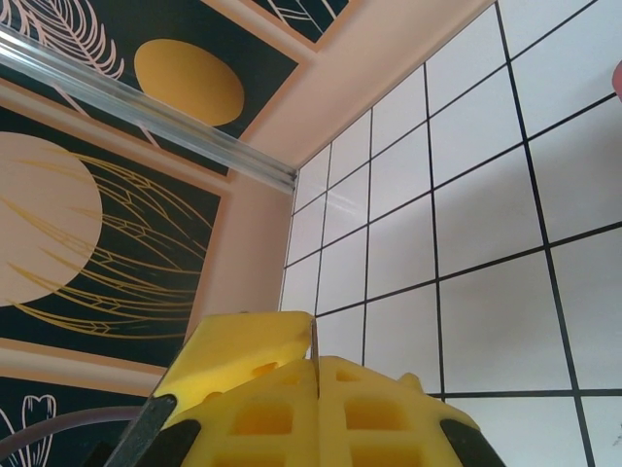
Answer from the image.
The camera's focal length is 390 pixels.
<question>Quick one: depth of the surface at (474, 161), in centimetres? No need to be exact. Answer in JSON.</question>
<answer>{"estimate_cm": 36}</answer>
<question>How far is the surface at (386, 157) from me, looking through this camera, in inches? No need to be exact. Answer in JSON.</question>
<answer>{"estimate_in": 19}</answer>
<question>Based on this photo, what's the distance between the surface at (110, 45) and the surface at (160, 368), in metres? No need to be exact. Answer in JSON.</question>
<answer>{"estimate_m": 0.48}</answer>
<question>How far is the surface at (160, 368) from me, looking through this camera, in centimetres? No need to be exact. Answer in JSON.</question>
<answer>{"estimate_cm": 56}</answer>
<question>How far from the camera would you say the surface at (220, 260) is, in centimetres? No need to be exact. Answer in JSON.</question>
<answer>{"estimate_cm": 66}</answer>
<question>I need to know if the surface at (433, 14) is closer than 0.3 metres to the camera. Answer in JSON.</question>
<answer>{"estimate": false}</answer>
